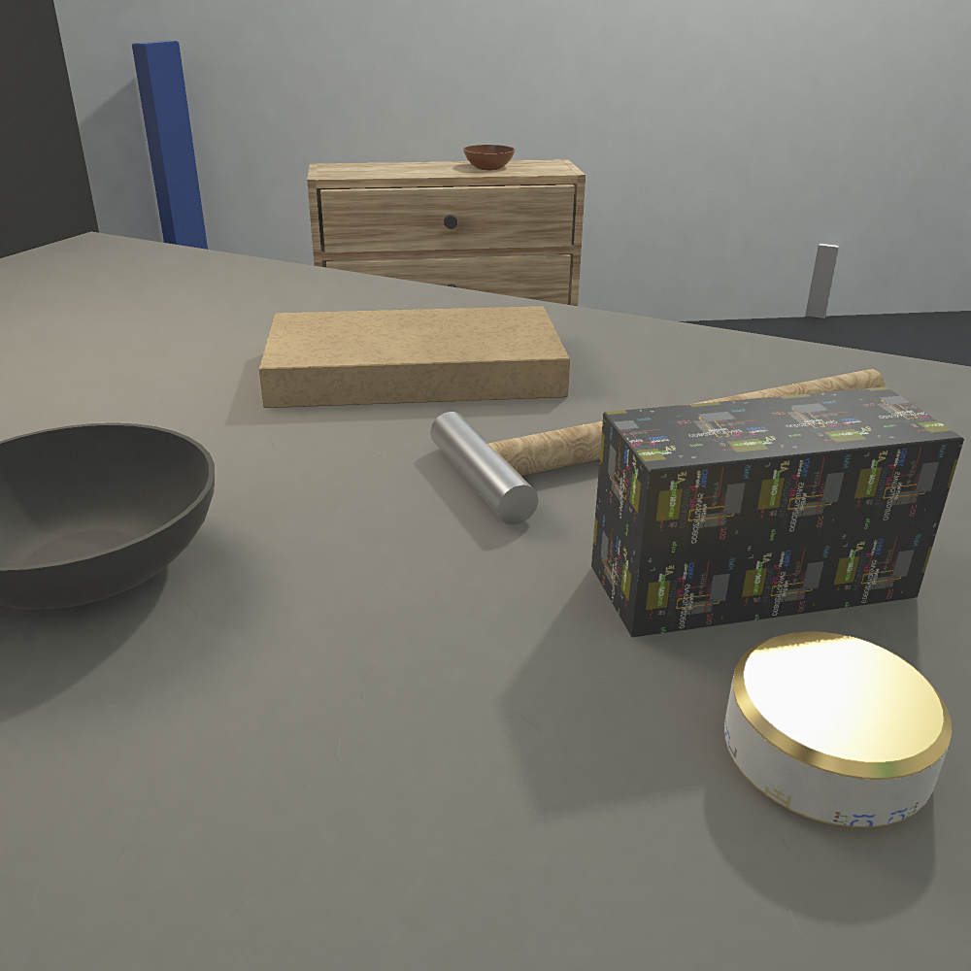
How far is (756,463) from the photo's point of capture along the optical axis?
424 mm

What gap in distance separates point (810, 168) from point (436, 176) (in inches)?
66.65

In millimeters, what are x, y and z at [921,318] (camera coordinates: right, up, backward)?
(1521, 580, -3218)

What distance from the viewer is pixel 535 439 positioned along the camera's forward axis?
1.952 ft

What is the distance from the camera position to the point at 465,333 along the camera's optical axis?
743mm

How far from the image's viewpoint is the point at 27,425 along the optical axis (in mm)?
663

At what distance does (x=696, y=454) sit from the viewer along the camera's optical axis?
42.6 cm

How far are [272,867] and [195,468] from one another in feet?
0.85

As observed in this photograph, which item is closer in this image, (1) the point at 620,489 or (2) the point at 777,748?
(2) the point at 777,748

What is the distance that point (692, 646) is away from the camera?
455 millimetres

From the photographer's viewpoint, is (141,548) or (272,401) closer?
(141,548)

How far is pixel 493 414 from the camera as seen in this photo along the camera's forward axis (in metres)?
0.69

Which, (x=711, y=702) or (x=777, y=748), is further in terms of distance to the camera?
(x=711, y=702)

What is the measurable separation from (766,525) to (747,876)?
16.6 cm

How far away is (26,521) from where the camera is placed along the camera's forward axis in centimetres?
53.0

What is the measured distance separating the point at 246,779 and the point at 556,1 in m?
2.73

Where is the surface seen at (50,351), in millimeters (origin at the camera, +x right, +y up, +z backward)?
(-372, 115, -790)
